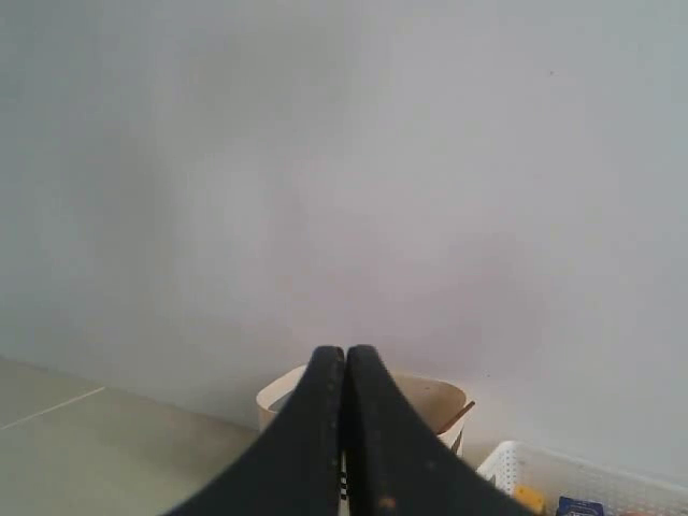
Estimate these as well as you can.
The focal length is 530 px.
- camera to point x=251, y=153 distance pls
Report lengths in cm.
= 79.8
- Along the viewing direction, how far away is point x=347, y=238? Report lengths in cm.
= 74.9
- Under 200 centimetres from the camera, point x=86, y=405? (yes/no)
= yes
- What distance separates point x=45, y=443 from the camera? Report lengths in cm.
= 85.6
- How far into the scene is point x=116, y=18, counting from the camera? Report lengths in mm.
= 881
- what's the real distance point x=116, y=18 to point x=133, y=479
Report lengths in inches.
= 28.2
